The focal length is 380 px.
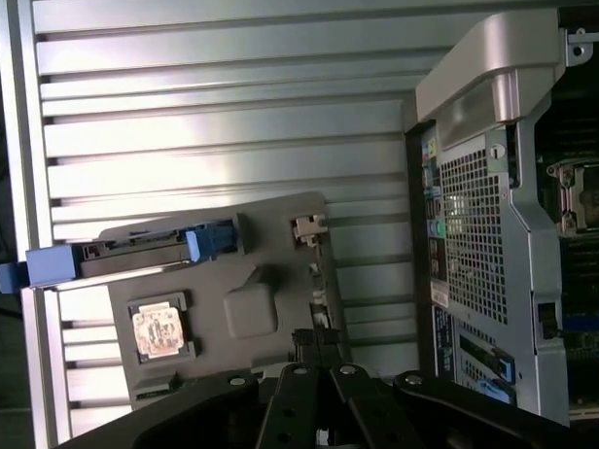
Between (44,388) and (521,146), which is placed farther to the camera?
(44,388)

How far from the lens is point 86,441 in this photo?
0.241 ft

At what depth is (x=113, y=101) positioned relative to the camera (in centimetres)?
36.7

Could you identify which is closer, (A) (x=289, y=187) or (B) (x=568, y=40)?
(B) (x=568, y=40)

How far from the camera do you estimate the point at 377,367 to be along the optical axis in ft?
1.23

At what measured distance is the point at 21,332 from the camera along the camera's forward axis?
1.18m

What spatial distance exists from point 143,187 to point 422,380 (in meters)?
0.33

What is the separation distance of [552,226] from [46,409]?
0.46 m

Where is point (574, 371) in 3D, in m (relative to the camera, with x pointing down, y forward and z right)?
(0.139, 0.358, 0.259)

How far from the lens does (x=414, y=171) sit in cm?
35.4

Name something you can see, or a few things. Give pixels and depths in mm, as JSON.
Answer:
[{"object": "case wall", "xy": [483, 214], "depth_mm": 253}, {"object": "tray", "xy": [243, 311], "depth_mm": 227}]

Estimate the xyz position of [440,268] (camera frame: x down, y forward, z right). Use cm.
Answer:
(3.9, 33.4, 12.3)

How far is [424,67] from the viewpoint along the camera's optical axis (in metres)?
0.37

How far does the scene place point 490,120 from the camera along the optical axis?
0.23m

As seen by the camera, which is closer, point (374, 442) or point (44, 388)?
point (374, 442)

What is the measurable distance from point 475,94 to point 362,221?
15.9 centimetres

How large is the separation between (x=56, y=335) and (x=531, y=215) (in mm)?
414

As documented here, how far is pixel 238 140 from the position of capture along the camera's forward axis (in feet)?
1.21
